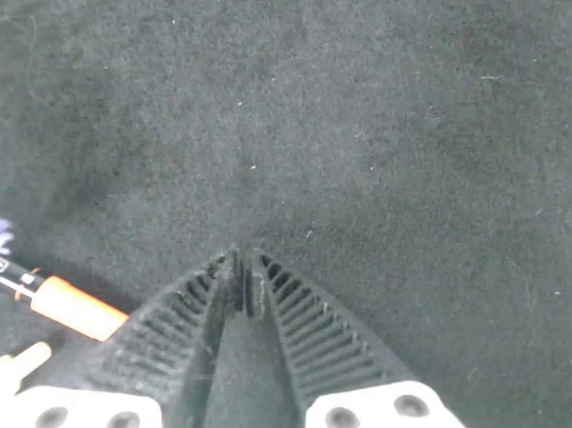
Q: what's the real distance the surface at (517, 29) to the orange-capped marker at (69, 309)
No need to be exact.
A: About 7 inches
Q: Find which of the surface at (517, 29) and the orange-capped marker at (69, 309) lies farther from the camera.
A: The surface at (517, 29)
Q: How far are the surface at (520, 372) and the surface at (437, 60) from each other? No need to be exact.
A: About 4 inches
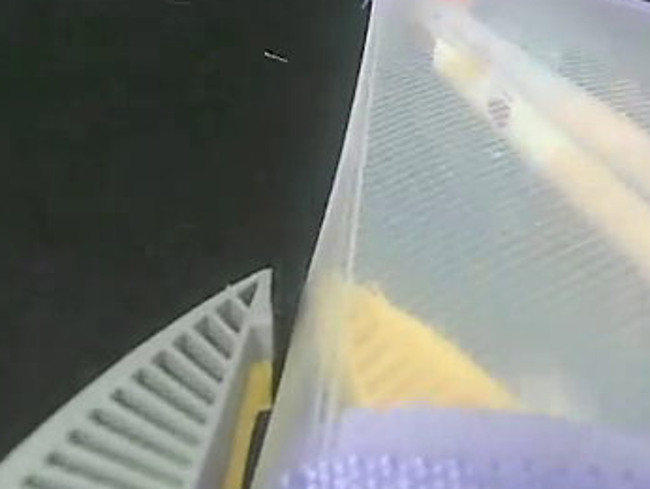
Q: what's the real distance the surface at (314, 51) to the surface at (96, 471)
No need to be exact.
A: About 7 inches
Q: Find which of the surface at (96, 471) and the surface at (10, 298) lies farther from the camera.
A: The surface at (10, 298)
Q: How far are the surface at (6, 57) and the surface at (8, 392) from each other? No need to be exact.
A: About 4 inches
